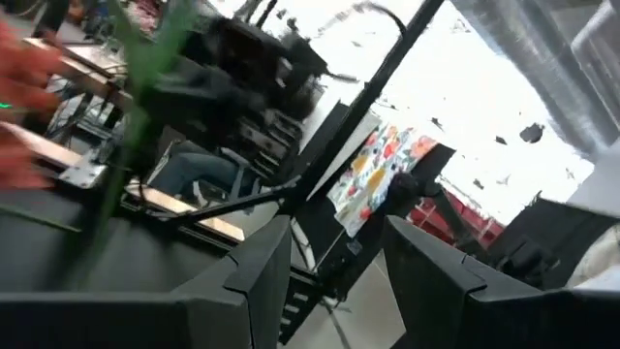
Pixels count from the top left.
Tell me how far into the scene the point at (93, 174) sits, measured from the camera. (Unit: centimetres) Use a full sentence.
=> Relative to the camera, the point at (93, 174) sits at a depth of 66.2 centimetres.
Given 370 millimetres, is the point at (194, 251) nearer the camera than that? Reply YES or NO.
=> NO
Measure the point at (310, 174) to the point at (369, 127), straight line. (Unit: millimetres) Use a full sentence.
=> The point at (310, 174) and the point at (369, 127) are 3359 millimetres apart.
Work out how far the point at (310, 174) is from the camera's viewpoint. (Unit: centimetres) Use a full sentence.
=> The range from the camera to the point at (310, 174) is 75.6 centimetres.
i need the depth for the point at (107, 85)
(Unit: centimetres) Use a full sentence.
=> The distance between the lens and the point at (107, 85) is 146.4 centimetres.
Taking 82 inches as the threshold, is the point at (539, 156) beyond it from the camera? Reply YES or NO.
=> YES
